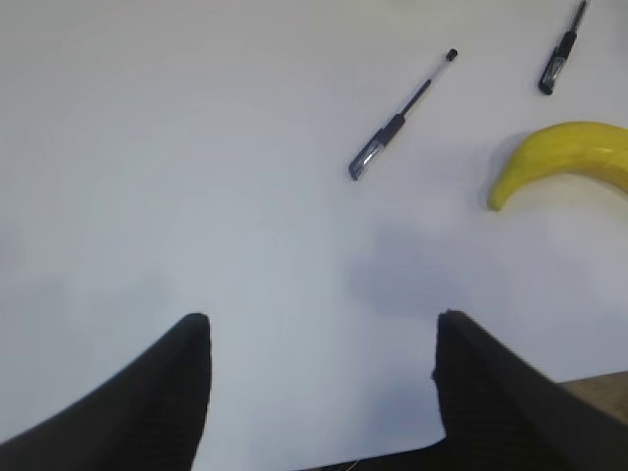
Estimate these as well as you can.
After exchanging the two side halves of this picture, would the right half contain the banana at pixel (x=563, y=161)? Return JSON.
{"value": "no"}

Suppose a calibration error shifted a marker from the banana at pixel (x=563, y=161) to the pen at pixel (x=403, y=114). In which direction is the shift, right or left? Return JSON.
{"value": "left"}

